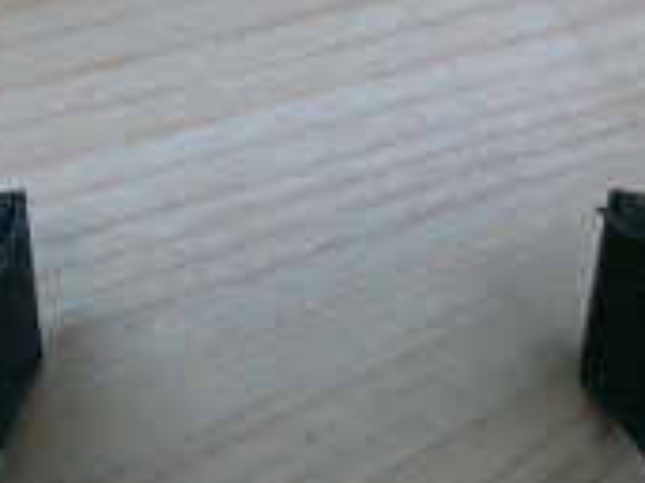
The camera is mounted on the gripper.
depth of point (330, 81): 4.9in
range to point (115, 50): 4.9in
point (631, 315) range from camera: 3.4in
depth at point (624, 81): 5.1in
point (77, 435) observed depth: 3.8in
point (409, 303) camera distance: 4.3in
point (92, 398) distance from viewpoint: 3.9in
